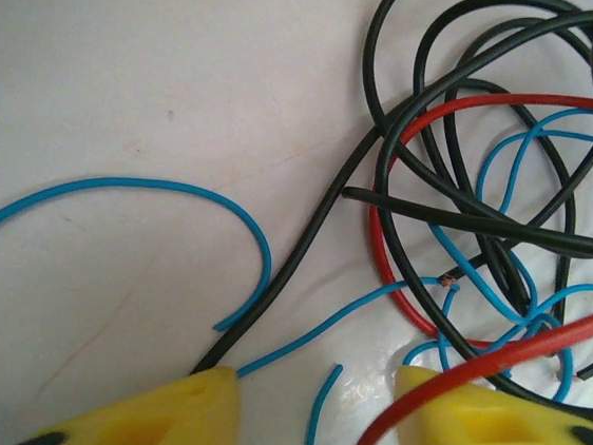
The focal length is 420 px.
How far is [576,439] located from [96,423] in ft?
0.243

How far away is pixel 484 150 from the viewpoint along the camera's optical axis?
0.436 feet

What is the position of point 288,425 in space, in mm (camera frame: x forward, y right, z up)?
(99, -2, -50)

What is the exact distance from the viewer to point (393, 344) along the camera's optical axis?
113mm

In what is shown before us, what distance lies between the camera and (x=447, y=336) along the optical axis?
0.097 meters

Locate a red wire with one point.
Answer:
(466, 376)

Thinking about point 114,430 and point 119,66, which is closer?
point 114,430

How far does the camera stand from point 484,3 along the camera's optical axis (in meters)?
0.114

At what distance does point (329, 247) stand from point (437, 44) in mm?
75

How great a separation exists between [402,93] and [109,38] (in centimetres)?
7.8

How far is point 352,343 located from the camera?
108 mm

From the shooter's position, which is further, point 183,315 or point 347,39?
point 347,39

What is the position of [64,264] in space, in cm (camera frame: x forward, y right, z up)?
(8.5, -4.7, -0.9)

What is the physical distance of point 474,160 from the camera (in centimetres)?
13.1

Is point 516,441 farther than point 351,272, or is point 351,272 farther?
point 351,272

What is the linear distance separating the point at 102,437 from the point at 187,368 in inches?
1.10

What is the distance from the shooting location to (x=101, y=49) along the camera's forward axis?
92 mm

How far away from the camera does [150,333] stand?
0.090 m
